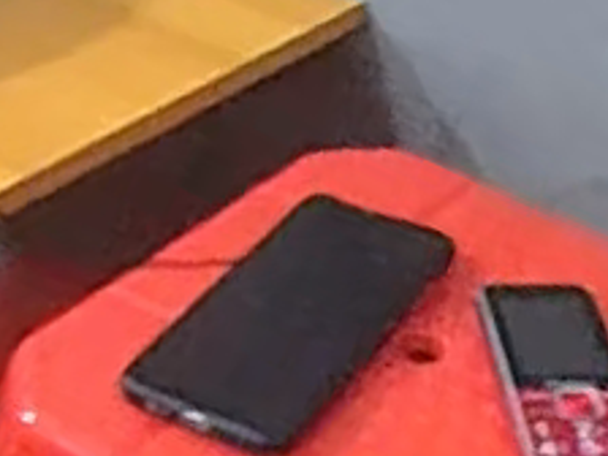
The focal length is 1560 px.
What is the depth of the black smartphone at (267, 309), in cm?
65.4
